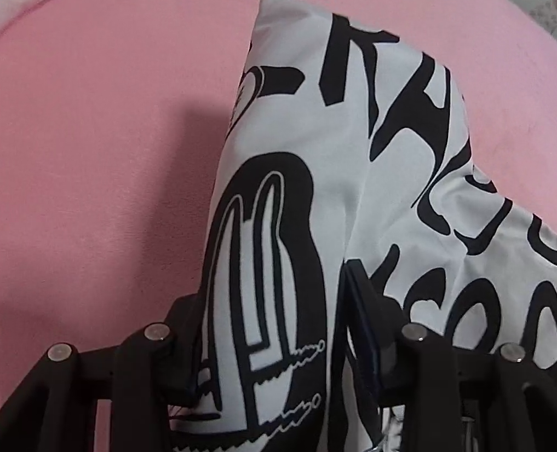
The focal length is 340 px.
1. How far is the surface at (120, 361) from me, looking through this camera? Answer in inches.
Approximately 2.7 in
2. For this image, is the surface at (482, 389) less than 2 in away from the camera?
No
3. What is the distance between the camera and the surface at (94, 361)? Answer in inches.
Approximately 2.9 in
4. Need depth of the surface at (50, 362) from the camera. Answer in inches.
Approximately 2.6 in
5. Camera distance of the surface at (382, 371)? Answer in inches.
Approximately 2.8 in
